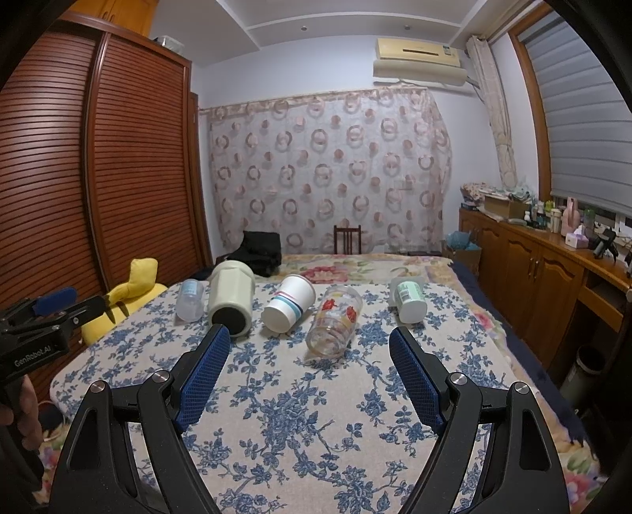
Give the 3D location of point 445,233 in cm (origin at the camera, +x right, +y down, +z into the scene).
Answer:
(126.3, -26.6, 200.3)

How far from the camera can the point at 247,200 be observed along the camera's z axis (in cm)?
220.5

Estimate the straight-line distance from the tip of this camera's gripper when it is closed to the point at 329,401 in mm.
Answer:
154

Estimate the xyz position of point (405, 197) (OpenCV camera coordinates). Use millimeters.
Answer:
(840, -569, 1964)

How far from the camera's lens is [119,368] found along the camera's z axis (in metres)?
0.258

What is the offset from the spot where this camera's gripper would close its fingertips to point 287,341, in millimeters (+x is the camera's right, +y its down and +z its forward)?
(-33, 79, 210)

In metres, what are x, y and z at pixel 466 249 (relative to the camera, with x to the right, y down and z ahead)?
(1.213, -0.096, 1.595)

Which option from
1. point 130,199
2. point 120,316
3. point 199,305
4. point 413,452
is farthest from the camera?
point 130,199

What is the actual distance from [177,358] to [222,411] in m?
0.132

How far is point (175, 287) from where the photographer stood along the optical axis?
550 mm

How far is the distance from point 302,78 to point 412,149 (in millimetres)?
1200

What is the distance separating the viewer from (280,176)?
6.870 feet

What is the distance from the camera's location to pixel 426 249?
6.734ft

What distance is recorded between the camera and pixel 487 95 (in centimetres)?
128.3

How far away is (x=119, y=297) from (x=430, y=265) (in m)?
1.457

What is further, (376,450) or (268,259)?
(268,259)

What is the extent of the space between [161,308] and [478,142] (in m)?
2.572

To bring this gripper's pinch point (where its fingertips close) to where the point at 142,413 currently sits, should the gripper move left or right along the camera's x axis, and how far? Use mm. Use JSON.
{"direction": "left", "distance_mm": 52}

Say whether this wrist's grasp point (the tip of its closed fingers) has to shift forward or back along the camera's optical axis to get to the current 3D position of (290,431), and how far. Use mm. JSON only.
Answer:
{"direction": "forward", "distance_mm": 65}

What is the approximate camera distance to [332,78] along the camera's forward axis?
1.737 meters

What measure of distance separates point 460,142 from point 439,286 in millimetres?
2026

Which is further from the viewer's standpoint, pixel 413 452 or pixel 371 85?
pixel 371 85

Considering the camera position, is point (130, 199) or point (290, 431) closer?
point (290, 431)

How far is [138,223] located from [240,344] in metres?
0.917

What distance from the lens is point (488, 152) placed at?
5.498 ft

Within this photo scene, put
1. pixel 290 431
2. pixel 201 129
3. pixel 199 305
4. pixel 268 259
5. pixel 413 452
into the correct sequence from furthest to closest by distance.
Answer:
1. pixel 201 129
2. pixel 268 259
3. pixel 199 305
4. pixel 290 431
5. pixel 413 452

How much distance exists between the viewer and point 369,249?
7.166 ft
